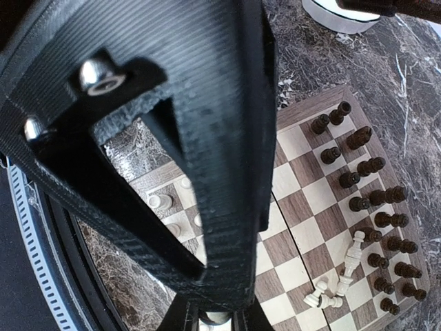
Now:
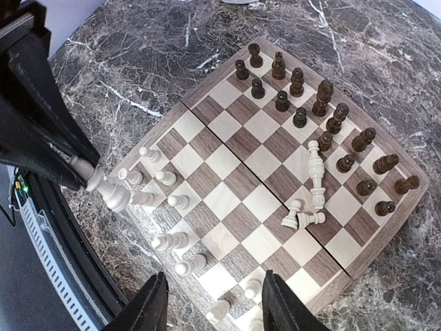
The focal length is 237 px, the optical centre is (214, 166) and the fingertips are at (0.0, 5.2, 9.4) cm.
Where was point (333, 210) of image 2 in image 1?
[349, 296]
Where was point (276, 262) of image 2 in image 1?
[285, 327]
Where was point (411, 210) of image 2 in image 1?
[406, 310]
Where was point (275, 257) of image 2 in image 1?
[285, 323]
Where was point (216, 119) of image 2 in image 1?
[275, 169]
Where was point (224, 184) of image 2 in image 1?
[263, 245]
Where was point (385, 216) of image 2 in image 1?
[385, 312]
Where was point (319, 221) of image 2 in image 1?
[336, 306]
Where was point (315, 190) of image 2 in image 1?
[345, 279]
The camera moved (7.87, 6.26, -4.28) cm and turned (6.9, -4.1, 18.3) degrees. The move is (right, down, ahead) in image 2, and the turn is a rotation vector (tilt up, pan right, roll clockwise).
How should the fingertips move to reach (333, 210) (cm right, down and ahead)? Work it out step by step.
Same point in image 1: (349, 296)
Lens distortion: too large to triangulate
Estimated depth ≈ 21.4 cm
Right of the camera ≈ 11.9 cm
Down from the camera ≈ 4.5 cm
Offset = (right, down, depth) - fingertips = (11.9, 4.5, 21.4) - (0.0, 5.2, 9.4) = (11.9, -0.7, 12.0) cm
Would the fingertips close on that exact spot? no
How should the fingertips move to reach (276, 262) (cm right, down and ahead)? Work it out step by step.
Same point in image 1: (285, 327)
Lens distortion: too large to triangulate
Estimated depth ≈ 21.7 cm
Right of the camera ≈ 6.2 cm
Down from the camera ≈ 9.6 cm
Offset = (right, down, depth) - fingertips = (6.2, 9.6, 21.7) - (0.0, 5.2, 9.4) = (6.2, 4.4, 12.3) cm
Would the fingertips close on that exact spot? no
